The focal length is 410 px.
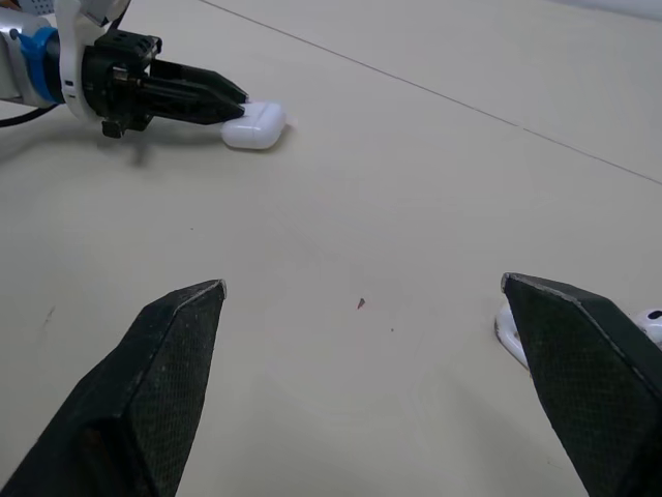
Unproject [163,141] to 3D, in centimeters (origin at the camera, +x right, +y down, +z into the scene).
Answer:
(-13.5, -8.7, 32.1)

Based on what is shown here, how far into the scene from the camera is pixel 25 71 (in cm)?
27.1

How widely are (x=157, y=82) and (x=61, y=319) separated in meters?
0.172

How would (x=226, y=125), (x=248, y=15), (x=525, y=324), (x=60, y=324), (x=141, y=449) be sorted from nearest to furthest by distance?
(x=141, y=449), (x=525, y=324), (x=60, y=324), (x=226, y=125), (x=248, y=15)

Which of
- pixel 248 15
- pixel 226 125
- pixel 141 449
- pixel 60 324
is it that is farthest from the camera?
pixel 248 15

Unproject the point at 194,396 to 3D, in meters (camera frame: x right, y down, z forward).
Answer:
(-0.028, 0.029, 0.080)

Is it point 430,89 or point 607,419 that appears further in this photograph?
point 430,89

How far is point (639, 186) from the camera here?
0.283 metres

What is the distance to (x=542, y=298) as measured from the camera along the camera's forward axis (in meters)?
0.084

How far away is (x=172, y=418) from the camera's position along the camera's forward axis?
6.9 cm

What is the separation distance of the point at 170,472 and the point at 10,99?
1.094 feet

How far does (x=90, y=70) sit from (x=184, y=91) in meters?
0.061

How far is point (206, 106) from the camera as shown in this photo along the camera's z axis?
0.966 feet

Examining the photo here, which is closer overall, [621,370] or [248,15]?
[621,370]

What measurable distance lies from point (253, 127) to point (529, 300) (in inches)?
10.07

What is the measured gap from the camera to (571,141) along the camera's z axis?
0.322m

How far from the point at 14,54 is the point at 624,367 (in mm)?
361

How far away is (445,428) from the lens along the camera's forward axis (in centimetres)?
15.5

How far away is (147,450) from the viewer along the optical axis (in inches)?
2.43

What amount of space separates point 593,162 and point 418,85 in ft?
0.565

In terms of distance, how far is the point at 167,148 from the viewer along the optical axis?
313mm

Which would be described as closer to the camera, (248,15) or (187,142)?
(187,142)

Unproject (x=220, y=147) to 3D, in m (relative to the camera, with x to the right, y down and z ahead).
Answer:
(-0.088, -0.080, 0.316)
